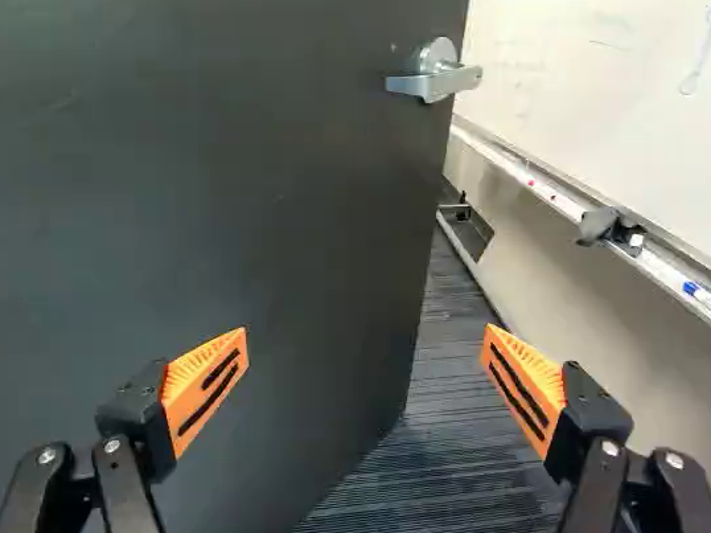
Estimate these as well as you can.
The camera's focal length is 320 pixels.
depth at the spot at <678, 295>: 575mm
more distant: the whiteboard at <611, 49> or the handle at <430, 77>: the whiteboard
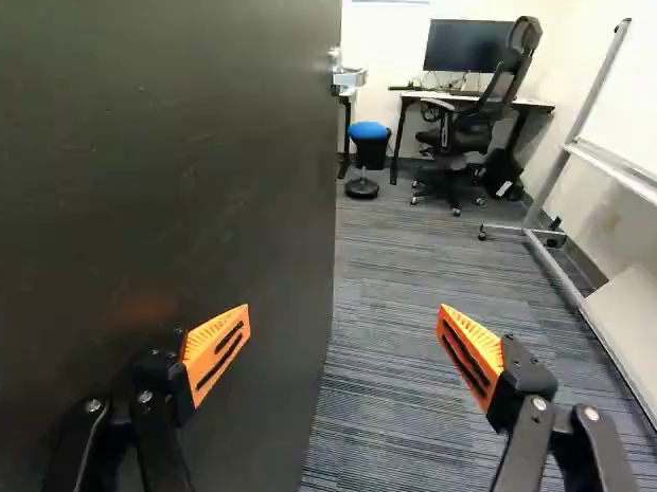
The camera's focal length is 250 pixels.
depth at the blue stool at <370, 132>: 1985mm
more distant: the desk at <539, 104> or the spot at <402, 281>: the desk at <539, 104>
